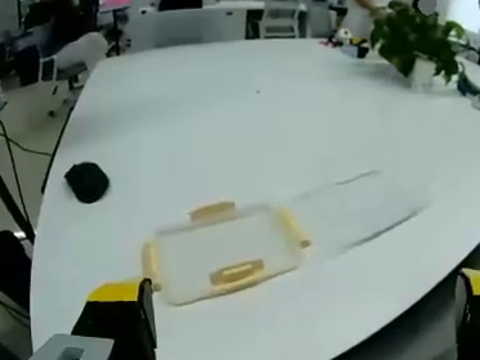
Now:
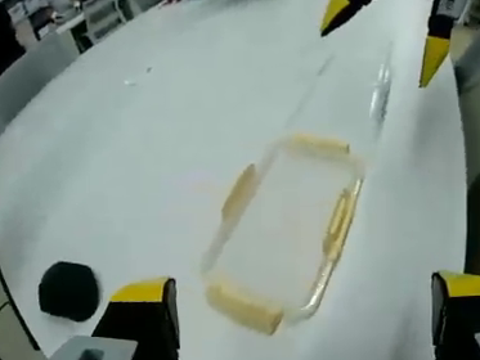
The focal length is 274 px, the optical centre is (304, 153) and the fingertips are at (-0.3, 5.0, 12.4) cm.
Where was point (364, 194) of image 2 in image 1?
[280, 279]
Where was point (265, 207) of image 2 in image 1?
[219, 234]
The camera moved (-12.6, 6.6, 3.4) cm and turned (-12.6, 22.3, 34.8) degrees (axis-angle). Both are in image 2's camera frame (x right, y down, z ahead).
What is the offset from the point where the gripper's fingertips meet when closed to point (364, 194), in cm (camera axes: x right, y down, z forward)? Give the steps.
In image 1: (280, 279)
Lens distortion: large, but it mostly cancels out here
Corrected for the turn = (280, 279) rotated by (12.6, -22.3, -34.8) degrees = (238, 242)
Parallax in x = 238 - 364 = -126 px
Pixels from centre = 238 - 304 = -66 px
Depth = (focal length · move right - pixels from centre · move ahead) / parallax = (274 · (-12.6) - (-66) · 3.4) / (-126) = (-3452.4 - (-224.4)) / (-126) = -3228 / (-126) = 25.6 cm
Right of the camera ≈ 5.8 cm
Down from the camera ≈ 4.0 cm
From the fingertips = (right, down, depth) - fingertips = (5.8, 4.0, 25.6) - (-0.3, 5.0, 12.4) = (6.1, -1.0, 13.2) cm
Between the fingers? no
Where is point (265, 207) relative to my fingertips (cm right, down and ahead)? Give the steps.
In image 1: (219, 234)
Lens distortion: small
Corrected for the turn = (219, 234) rotated by (12.6, -22.3, -34.8) degrees = (153, 254)
Parallax in x = 153 - 265 = -112 px
Pixels from centre = 153 - 304 = -151 px
Depth = (focal length · move right - pixels from centre · move ahead) / parallax = (274 · (-12.6) - (-151) · 3.4) / (-112) = (-3452.4 - (-513.4)) / (-112) = -2939 / (-112) = 26.2 cm
Right of the camera ≈ -3.8 cm
Down from the camera ≈ 5.3 cm
From the fingertips = (right, down, depth) - fingertips = (-3.8, 5.3, 26.2) - (-0.3, 5.0, 12.4) = (-3.5, 0.3, 13.8) cm
Between the fingers? no
